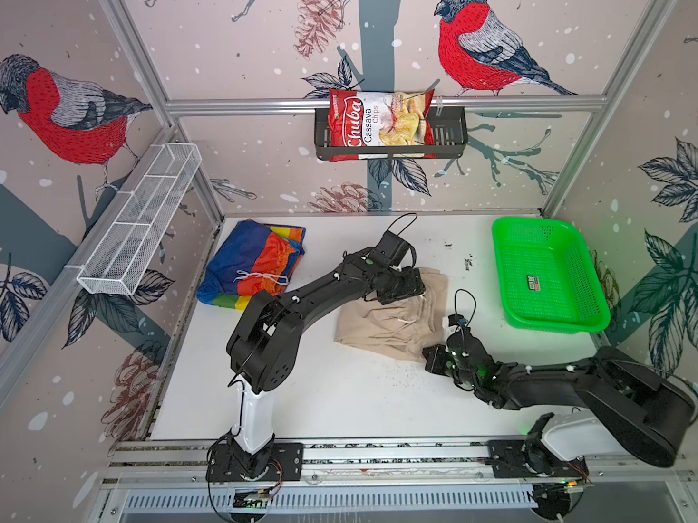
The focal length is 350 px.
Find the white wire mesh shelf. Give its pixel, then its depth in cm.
(165, 171), 92.2 cm
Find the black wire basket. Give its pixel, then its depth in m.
(451, 140), 0.972 m
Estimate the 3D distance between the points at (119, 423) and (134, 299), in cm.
27.7
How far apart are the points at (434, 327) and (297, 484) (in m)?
0.463
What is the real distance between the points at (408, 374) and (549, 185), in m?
0.831
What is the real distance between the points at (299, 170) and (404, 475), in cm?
88.6
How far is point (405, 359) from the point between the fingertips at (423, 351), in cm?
5.7
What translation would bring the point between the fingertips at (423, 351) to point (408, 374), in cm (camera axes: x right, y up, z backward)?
-4.4, -4.7, 3.3
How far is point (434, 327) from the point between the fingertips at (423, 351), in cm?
7.4
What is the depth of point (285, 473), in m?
0.725
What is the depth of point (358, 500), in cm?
70.3
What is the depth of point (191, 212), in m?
1.138
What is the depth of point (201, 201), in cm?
119.7
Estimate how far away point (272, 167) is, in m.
1.143
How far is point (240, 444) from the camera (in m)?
0.631
